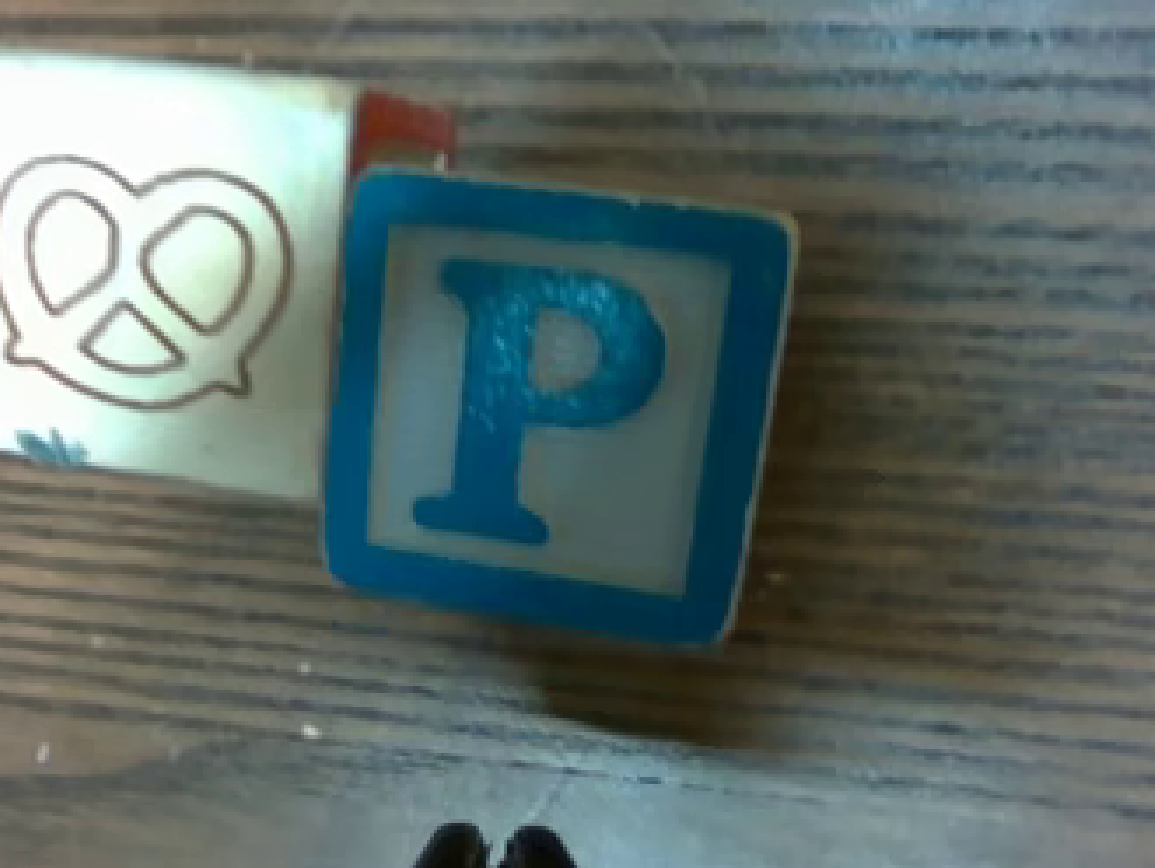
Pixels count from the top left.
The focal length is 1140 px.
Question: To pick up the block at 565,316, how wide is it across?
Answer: approximately 29 mm

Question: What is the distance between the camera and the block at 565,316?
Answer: approximately 74 mm

